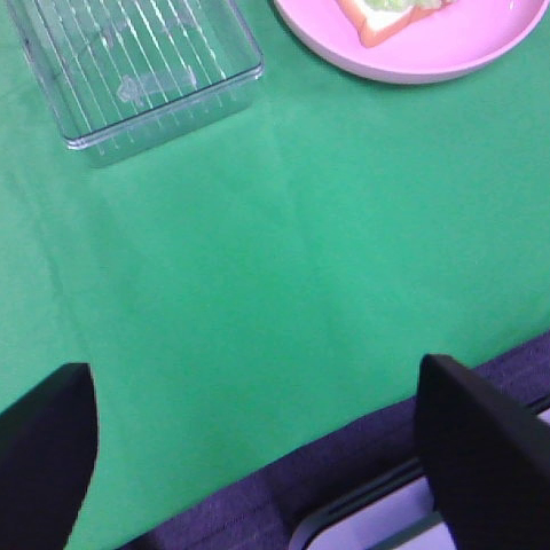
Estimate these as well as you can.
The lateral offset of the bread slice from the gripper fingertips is 3.5 inches to the right.
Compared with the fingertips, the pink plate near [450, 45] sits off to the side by 5.8 inches to the right.
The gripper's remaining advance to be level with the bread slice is 12.6 inches.
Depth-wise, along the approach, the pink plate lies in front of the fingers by 13.1 inches.
